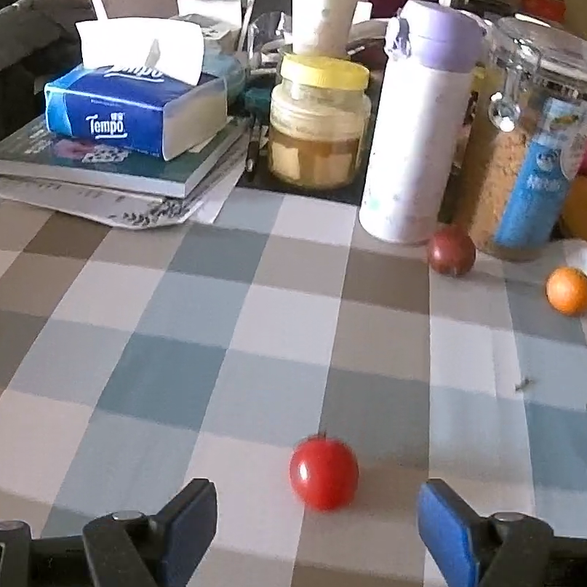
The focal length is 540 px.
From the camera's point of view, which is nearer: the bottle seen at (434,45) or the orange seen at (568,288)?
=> bottle
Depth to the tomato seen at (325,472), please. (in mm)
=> 259
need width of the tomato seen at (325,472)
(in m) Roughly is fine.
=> 0.03
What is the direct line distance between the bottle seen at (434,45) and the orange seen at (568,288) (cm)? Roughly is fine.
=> 21
